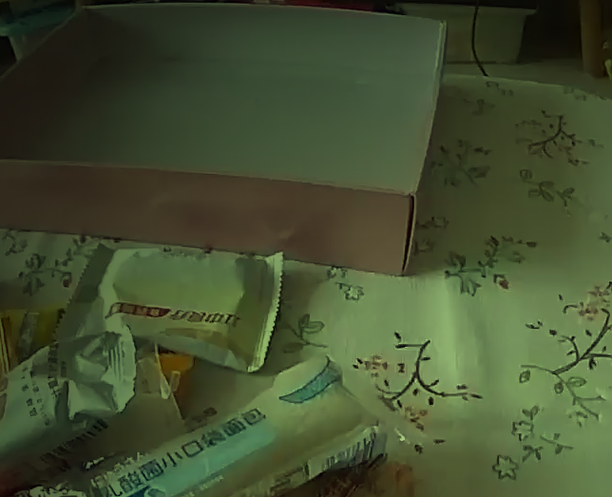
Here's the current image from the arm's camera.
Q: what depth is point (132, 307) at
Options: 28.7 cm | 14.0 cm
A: 28.7 cm
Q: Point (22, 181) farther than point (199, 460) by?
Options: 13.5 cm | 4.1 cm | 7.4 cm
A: 13.5 cm
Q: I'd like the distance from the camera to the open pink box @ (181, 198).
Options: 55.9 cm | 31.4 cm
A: 31.4 cm
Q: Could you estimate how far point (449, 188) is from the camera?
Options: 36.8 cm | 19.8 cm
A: 36.8 cm
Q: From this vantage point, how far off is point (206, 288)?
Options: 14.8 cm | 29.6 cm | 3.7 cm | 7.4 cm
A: 29.6 cm
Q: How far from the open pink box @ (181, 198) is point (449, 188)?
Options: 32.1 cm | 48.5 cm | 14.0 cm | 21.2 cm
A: 14.0 cm
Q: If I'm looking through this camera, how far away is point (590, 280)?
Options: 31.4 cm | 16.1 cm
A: 31.4 cm
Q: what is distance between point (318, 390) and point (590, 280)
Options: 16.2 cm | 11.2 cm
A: 16.2 cm
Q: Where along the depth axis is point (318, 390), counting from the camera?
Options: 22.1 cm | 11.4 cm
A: 22.1 cm
